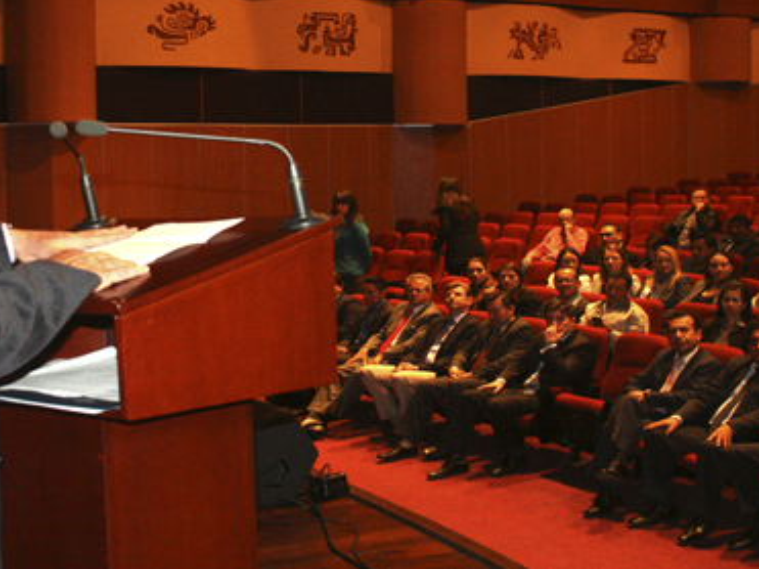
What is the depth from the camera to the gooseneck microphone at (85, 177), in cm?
200.7
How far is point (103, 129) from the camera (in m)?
1.659
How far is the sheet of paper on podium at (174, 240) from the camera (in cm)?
156.1
